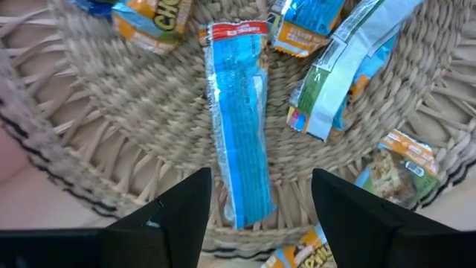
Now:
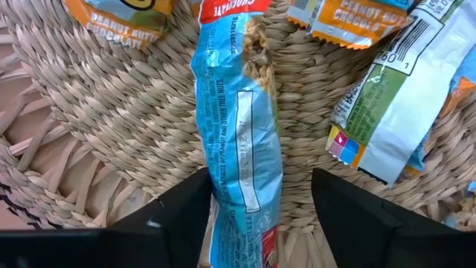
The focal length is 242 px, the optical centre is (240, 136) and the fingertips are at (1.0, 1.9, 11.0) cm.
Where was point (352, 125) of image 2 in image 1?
[301, 104]
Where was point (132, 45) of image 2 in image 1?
[158, 52]
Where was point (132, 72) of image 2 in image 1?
[153, 71]
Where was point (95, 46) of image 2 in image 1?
[127, 53]
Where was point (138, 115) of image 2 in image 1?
[157, 102]
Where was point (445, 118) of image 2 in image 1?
[360, 101]
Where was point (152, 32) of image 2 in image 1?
[171, 44]
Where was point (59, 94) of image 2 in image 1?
[98, 87]
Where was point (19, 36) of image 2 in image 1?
[71, 45]
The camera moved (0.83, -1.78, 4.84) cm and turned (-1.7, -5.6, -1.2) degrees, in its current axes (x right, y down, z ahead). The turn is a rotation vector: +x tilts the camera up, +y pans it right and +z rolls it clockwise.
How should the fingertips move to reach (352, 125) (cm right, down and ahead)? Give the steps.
In image 1: (301, 104)
Lens distortion: small
With the camera's turn undone = (301, 104) rotated by (1.7, 5.6, 1.2) degrees = (328, 97)
Disparity in y = 97 − 125 = -28 px
Pixels from centre = 97 − 136 = -39 px
Depth = (focal length × move down − pixels from centre × move ahead) / disparity = (242 × (-1.78) − (-39) × 4.84) / (-28) = (-430.76 − (-188.76)) / (-28) = -242 / (-28) = 8.6 cm
Right of the camera = (x − centre x) × depth / focal length = (352 − 240) × 8.6 / 242 = 4.0 cm
Down from the camera = (y − centre y) × depth / focal length = (125 − 136) × 8.6 / 242 = -0.4 cm
Offset = (right, down, depth) − fingertips = (4.0, -0.4, 8.6) − (1.0, 1.9, 11.0) = (3.0, -2.3, -2.4) cm
Would closing now pinch that exact spot? no
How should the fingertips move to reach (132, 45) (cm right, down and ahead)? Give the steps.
In image 1: (158, 52)
Lens distortion: small
With the camera's turn undone = (158, 52) rotated by (1.7, 5.6, 1.2) degrees = (185, 45)
Disparity in x = 185 − 132 = 53 px
Pixels from centre = 185 − 240 = -55 px
Depth = (focal length × move right − pixels from centre × move ahead) / disparity = (242 × 0.83 − (-55) × 4.84) / 53 = (200.86 − (-266.2)) / 53 = 467.06 / 53 = 8.8 cm
Right of the camera = (x − centre x) × depth / focal length = (132 − 240) × 8.8 / 242 = -3.9 cm
Down from the camera = (y − centre y) × depth / focal length = (45 − 136) × 8.8 / 242 = -3.3 cm
Offset = (right, down, depth) − fingertips = (-3.9, -3.3, 8.8) − (1.0, 1.9, 11.0) = (-4.9, -5.2, -2.2) cm
Would closing now pinch that exact spot? no
